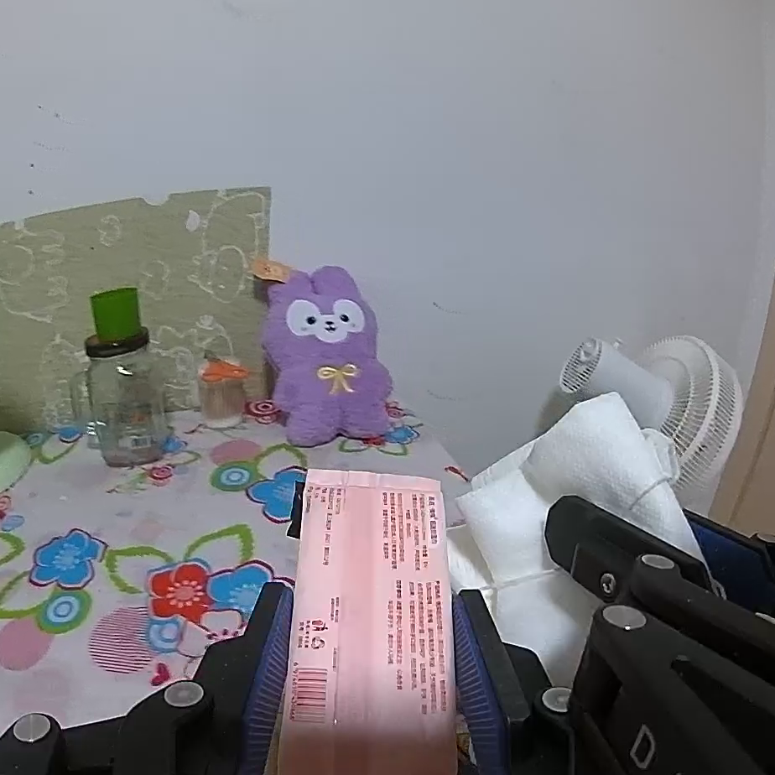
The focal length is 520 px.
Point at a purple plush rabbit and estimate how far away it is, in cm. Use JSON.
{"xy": [331, 354], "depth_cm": 56.1}
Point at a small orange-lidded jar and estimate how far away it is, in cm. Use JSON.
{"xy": [222, 392], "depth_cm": 58.0}
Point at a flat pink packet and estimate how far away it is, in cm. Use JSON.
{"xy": [373, 618], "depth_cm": 11.8}
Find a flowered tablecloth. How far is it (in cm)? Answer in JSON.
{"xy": [28, 593], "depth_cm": 35.0}
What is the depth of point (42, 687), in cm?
27.5
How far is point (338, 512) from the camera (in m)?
0.138
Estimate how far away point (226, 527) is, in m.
0.443
